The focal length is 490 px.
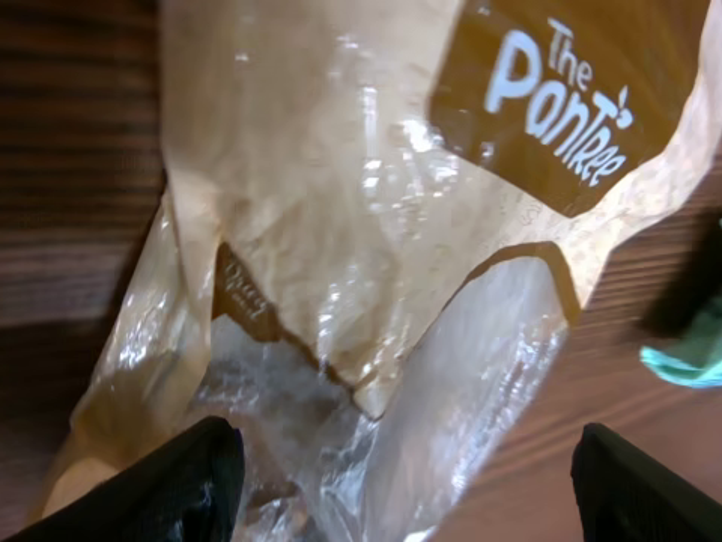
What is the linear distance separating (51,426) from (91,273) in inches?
1.79

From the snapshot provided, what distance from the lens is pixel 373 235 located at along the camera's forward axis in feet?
0.30

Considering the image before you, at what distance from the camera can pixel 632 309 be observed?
0.588 ft

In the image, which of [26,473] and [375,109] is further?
[26,473]

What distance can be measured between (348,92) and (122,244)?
0.06 m

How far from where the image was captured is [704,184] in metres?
0.16

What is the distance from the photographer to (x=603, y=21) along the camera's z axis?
8.2cm

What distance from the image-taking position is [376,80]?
7.5cm

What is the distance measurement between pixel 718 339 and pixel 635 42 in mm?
130

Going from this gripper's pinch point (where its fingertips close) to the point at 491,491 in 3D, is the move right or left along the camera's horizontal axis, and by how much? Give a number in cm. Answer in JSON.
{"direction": "right", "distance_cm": 5.1}

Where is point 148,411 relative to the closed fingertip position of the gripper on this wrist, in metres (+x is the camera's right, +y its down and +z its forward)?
(-0.059, 0.000, 0.028)

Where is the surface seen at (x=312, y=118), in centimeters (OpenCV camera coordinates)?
(-0.8, -2.5, 8.0)

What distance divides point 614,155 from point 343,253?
60mm

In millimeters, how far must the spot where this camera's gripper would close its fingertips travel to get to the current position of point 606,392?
148

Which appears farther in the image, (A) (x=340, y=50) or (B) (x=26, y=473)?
(B) (x=26, y=473)

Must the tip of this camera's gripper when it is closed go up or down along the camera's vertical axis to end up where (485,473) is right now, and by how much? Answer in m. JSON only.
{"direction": "down", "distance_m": 0.053}

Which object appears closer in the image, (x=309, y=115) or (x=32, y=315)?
(x=309, y=115)

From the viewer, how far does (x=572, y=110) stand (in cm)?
8.5

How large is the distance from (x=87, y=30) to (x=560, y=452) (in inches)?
8.90

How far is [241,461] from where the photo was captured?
0.11m

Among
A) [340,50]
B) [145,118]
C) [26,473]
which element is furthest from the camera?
[26,473]

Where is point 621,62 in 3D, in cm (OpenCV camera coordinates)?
(4.9, -3.9, 8.7)

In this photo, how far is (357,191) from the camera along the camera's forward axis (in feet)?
0.28

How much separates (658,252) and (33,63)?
0.18m

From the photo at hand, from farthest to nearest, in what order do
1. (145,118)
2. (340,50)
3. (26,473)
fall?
(26,473) > (145,118) > (340,50)

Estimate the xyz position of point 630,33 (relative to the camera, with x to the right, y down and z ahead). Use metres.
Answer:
(0.050, -0.044, 0.086)

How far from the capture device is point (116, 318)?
118 mm
